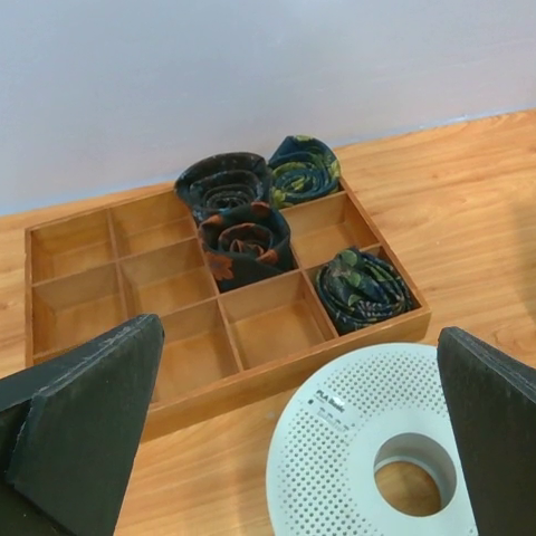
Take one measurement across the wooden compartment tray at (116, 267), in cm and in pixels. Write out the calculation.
Actual size ≈ 34.1 cm
Opposite edges: (27, 351), (387, 246)
Size in the image = sqrt((387 - 27)^2 + (351 - 246)^2) = 375 px
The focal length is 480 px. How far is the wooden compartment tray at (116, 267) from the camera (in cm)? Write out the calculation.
Distance from the camera = focal length * actual size / size in the image = 480 * 34.1 / 375 = 43.6 cm
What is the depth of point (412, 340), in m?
0.453
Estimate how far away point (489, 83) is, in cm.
64.8
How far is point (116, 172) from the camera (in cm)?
60.6
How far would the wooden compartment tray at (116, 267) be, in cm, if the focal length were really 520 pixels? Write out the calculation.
Distance from the camera = focal length * actual size / size in the image = 520 * 34.1 / 375 = 47.3 cm
